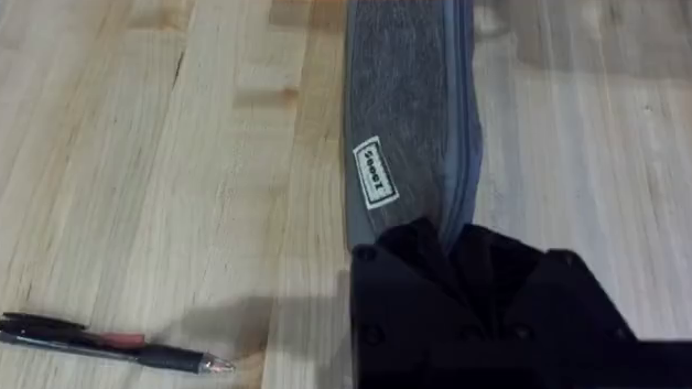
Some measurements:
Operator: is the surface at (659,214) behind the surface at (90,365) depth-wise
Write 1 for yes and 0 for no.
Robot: 1
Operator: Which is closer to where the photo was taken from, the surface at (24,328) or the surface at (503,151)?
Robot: surface at (24,328)
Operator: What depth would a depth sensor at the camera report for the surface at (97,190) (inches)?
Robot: 10.3
